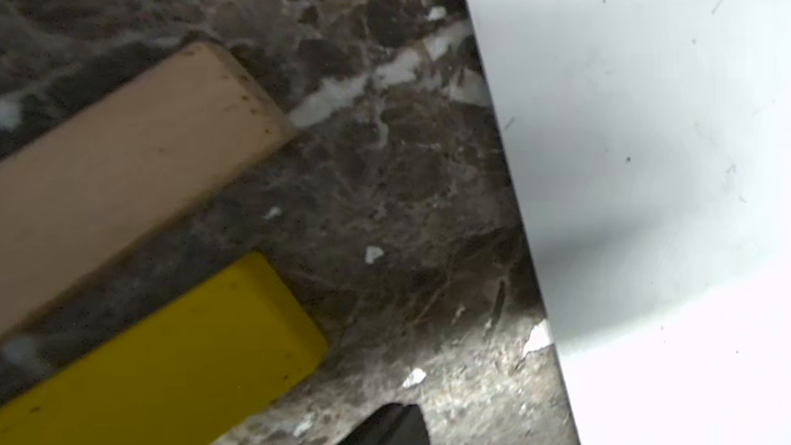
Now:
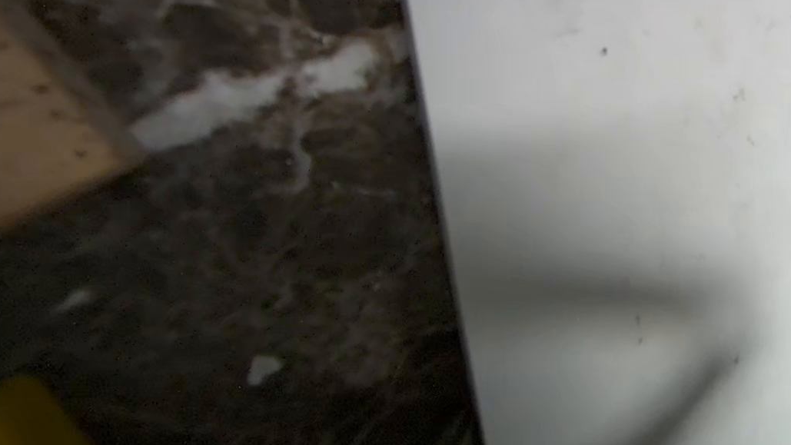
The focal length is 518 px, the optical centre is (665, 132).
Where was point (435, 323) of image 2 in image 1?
[474, 229]
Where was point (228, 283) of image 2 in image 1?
[349, 203]
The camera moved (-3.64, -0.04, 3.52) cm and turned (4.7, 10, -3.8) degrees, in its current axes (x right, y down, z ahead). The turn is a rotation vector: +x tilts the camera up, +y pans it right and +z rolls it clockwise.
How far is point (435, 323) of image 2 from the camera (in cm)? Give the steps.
Match in image 1: (474, 229)
Lens distortion: small, but non-square pixels can throw off triangulation
Depth by eye: about 9.2 cm
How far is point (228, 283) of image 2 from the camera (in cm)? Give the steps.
Match in image 1: (349, 203)
Lens distortion: small, but non-square pixels can throw off triangulation
Depth by eye: about 7.7 cm
